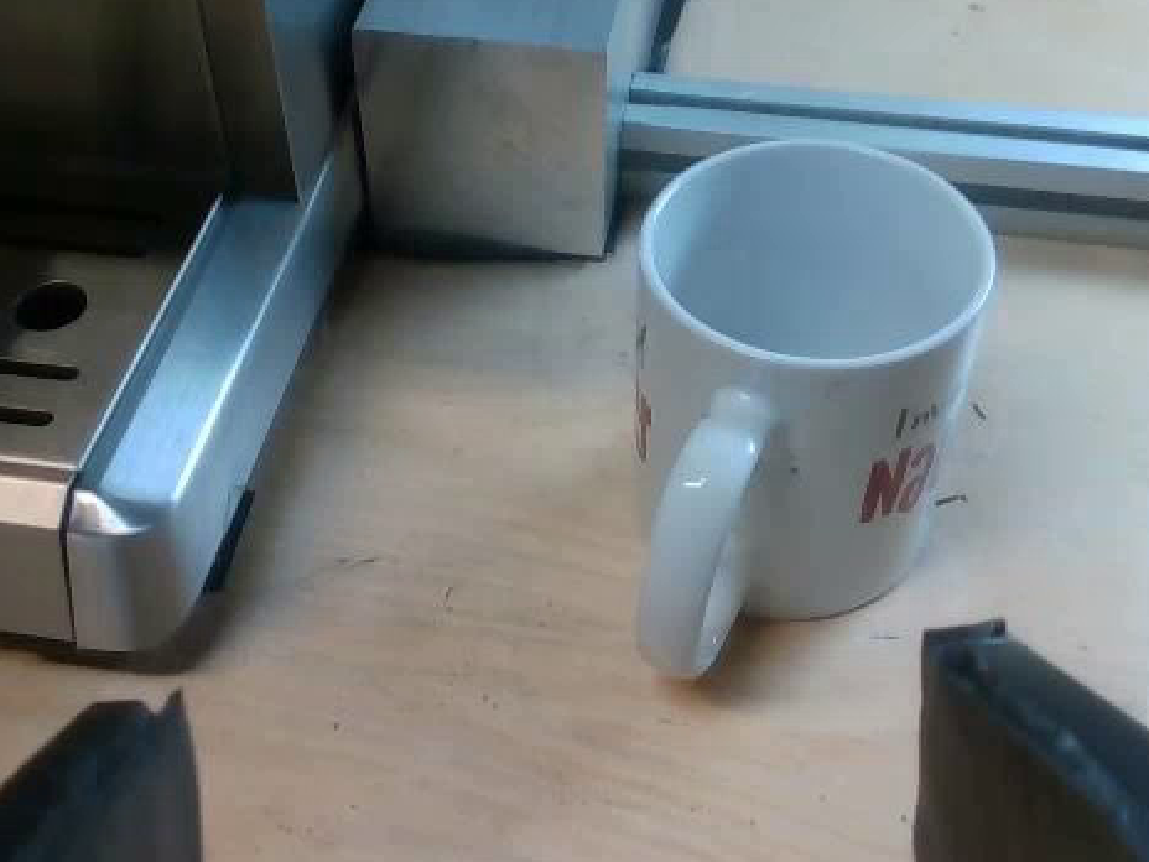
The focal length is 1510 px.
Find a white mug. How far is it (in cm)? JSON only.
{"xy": [815, 397], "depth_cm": 33.3}
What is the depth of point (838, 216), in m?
0.387
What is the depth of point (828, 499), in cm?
35.7
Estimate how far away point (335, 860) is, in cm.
35.4
